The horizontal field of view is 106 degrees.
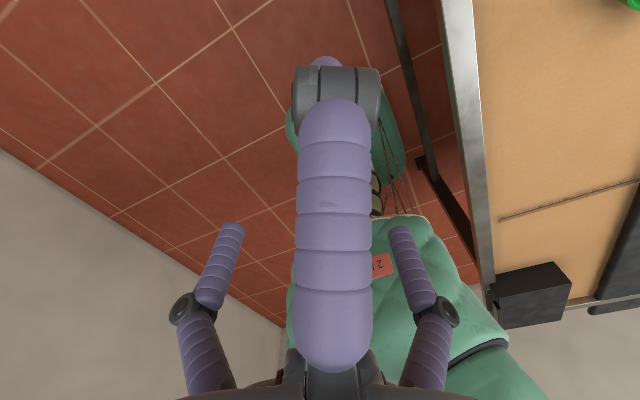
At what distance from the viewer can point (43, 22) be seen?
911mm

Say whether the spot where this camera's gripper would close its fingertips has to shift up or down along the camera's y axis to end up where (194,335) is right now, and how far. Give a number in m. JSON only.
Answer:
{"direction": "down", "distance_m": 0.056}

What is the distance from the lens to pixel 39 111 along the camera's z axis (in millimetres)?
1130

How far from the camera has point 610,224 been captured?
19.83 inches

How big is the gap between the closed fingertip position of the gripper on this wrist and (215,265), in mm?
64

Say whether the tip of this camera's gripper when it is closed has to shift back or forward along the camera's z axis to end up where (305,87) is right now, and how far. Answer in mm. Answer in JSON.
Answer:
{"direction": "back", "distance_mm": 88}

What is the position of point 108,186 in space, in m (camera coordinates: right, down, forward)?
(-1.230, -0.079, 1.421)

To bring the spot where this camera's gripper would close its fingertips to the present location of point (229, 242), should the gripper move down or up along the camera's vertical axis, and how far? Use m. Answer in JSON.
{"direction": "down", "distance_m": 0.027}

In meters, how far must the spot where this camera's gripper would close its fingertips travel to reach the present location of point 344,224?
0.09

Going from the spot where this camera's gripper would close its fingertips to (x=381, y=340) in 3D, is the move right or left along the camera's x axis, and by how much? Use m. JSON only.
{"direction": "right", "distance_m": 0.094}

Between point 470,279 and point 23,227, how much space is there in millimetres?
2989

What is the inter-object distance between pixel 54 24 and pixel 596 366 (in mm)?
3289

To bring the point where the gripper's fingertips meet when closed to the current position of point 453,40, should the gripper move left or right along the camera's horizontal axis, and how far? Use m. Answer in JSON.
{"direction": "right", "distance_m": 0.149}

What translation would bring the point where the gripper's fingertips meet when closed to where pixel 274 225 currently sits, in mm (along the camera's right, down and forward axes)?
(-307, 176, 1520)

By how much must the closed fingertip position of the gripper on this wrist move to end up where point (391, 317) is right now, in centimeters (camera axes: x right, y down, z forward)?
(11.0, 18.3, 24.2)

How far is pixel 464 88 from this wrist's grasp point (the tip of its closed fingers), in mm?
286

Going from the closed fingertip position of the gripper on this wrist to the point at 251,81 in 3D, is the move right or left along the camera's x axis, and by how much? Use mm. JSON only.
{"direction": "left", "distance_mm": 295}

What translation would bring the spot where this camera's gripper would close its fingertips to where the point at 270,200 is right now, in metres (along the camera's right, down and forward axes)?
(-0.304, 0.007, 1.372)

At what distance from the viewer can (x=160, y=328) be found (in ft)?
5.35

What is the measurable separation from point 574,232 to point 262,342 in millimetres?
2594
